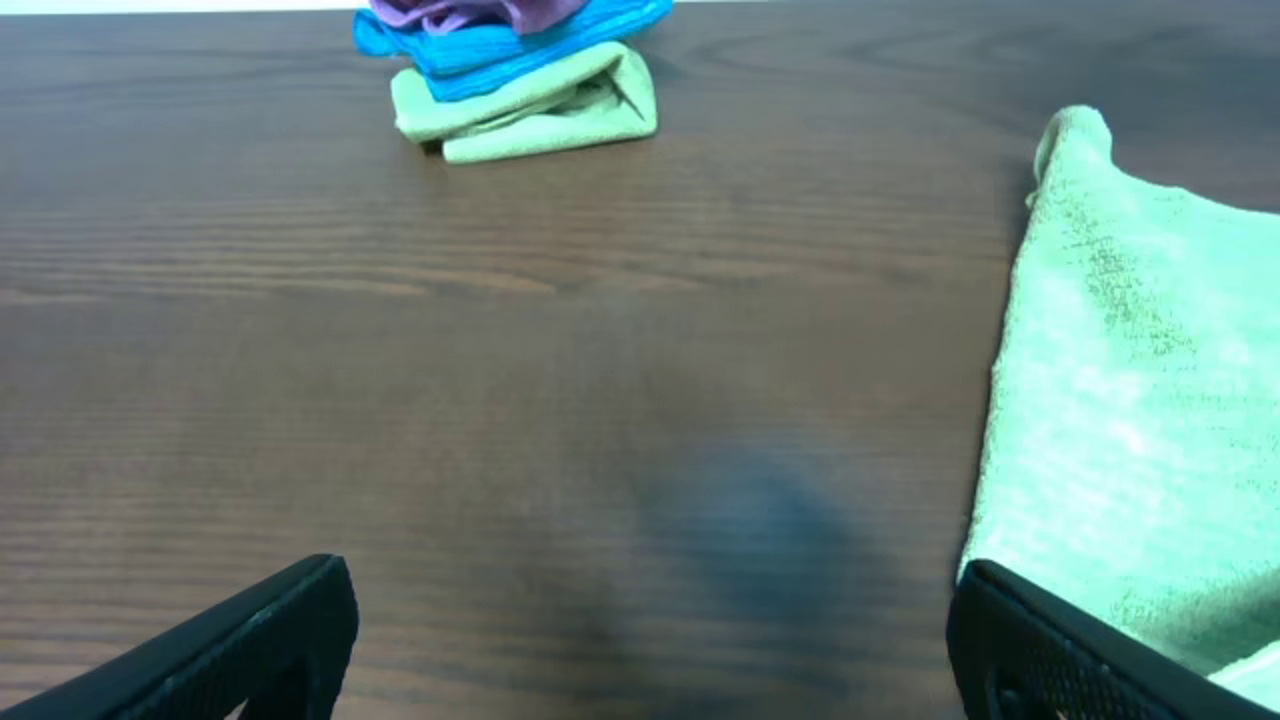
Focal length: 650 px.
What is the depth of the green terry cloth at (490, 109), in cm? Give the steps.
Physical size ≈ 15.1 cm
Endpoints: (396, 122), (653, 87)
Size in pixels = √((653 − 396)² + (122 − 87)²) = 259 px
Distance from the camera = focal length × physical size / size in pixels = 650 × 15.1 / 259 = 37.9 cm
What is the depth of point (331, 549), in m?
0.231
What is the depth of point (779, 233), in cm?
34.2
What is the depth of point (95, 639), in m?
0.212
